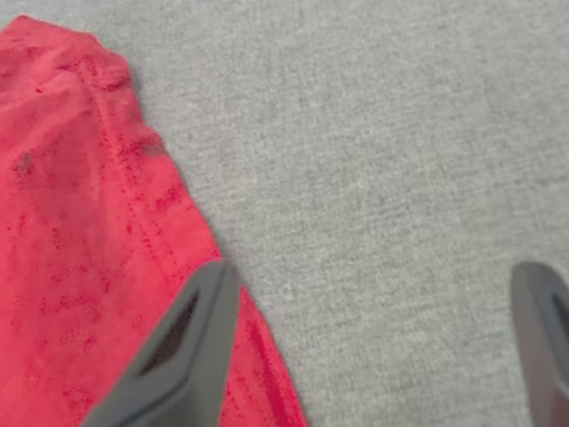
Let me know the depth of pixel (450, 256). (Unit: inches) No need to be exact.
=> Approximately 7 inches.
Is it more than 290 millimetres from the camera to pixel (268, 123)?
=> no
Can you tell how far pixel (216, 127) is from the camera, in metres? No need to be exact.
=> Estimated at 0.23 metres.
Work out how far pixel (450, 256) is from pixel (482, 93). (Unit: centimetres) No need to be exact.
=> About 6 centimetres apart.
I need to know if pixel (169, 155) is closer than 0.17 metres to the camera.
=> no
